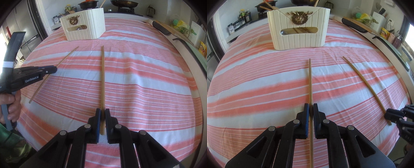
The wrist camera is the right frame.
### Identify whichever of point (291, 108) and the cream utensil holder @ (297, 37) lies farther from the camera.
the cream utensil holder @ (297, 37)

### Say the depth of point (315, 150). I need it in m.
0.090 metres

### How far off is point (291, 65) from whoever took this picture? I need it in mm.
176 millimetres

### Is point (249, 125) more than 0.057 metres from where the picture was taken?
yep

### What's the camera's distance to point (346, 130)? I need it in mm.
65 millimetres

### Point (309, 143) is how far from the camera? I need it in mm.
97 millimetres

